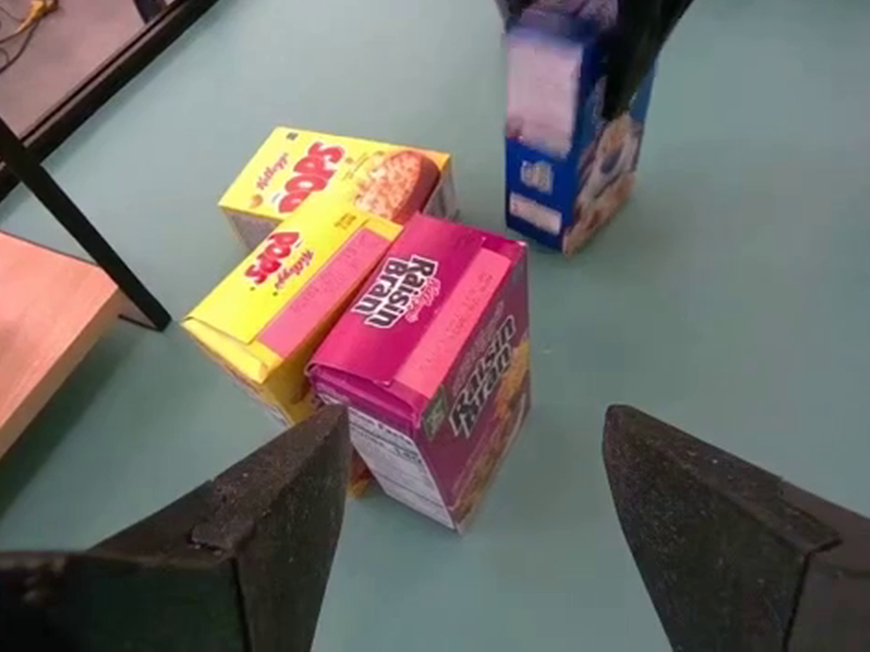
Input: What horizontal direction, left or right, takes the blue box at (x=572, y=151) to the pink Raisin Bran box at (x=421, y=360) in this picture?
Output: Left.
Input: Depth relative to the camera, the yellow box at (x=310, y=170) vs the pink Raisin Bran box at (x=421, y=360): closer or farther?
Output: Farther.
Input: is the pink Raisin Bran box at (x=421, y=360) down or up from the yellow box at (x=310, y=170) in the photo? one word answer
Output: Down.
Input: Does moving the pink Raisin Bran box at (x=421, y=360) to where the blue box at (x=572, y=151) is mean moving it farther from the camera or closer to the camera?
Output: Farther.
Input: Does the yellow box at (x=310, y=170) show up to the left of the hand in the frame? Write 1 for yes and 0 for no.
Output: 1
